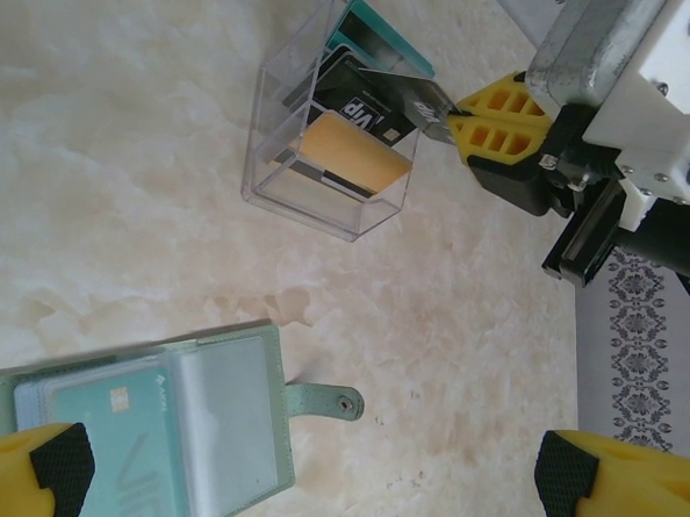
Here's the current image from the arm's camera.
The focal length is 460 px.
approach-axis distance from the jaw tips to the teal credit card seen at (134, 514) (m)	0.079
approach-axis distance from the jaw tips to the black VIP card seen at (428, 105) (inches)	8.2
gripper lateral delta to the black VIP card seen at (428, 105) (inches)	2.5 right
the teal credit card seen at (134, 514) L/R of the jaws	left
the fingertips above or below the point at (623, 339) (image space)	below
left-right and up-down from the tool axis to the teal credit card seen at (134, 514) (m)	0.087 left, 0.126 down
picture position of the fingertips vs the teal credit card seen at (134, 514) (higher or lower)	higher
